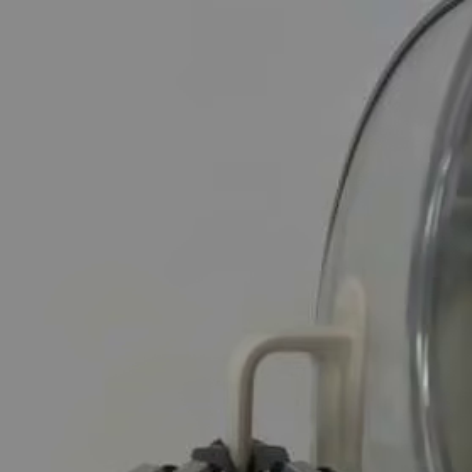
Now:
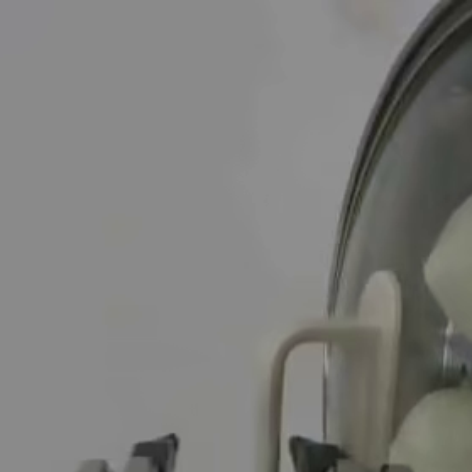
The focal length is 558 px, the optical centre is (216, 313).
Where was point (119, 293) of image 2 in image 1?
[181, 228]
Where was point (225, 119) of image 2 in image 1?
[297, 59]
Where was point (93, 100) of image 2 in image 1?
[166, 35]
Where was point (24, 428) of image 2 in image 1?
[79, 359]
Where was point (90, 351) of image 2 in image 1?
[149, 284]
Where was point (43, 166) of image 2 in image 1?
[113, 98]
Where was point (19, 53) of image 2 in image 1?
out of view
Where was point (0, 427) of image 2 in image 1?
[56, 355]
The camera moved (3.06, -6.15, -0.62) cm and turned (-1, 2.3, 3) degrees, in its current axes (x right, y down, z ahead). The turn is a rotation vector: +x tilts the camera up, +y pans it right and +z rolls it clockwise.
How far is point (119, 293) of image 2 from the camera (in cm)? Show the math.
Same point in image 1: (181, 228)
Lens distortion: small
Without the rotation = (181, 228) rotated by (1, -2.3, -3) degrees = (154, 220)
Shift in y = 220 - 293 = -73 px
Pixels from centre = 220 - 313 = -93 px
Depth = (focal length * move down - pixels from centre * move ahead) / shift = (558 * (-6.15) - (-93) * (-0.62)) / (-73) = (-3431.7 - 57.66) / (-73) = -3489.36 / (-73) = 47.8 cm
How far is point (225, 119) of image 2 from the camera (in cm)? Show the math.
Same point in image 1: (297, 59)
Lens distortion: small
Without the rotation = (297, 59) rotated by (1, -2.3, -3) degrees = (261, 45)
Shift in y = 45 - 119 = -74 px
Pixels from centre = 45 - 313 = -268 px
Depth = (focal length * move down - pixels from centre * move ahead) / shift = (558 * (-6.15) - (-268) * (-0.62)) / (-74) = (-3431.7 - 166.16) / (-74) = -3597.86 / (-74) = 48.6 cm
